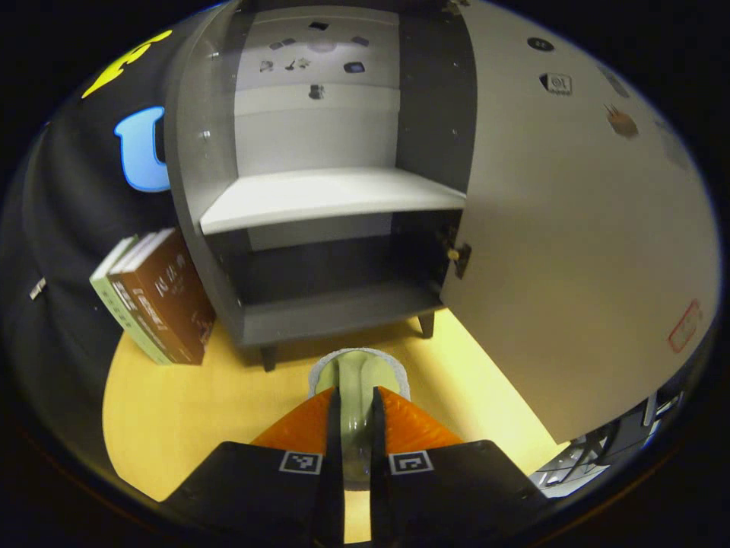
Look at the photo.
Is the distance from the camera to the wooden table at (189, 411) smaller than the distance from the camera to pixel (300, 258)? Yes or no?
yes
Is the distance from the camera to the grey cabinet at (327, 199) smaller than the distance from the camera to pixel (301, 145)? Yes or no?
yes
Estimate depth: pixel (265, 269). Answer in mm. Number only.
466
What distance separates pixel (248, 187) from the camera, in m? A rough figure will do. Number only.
0.34
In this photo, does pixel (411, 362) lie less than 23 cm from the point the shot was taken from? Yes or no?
no
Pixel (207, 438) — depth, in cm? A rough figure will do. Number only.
26
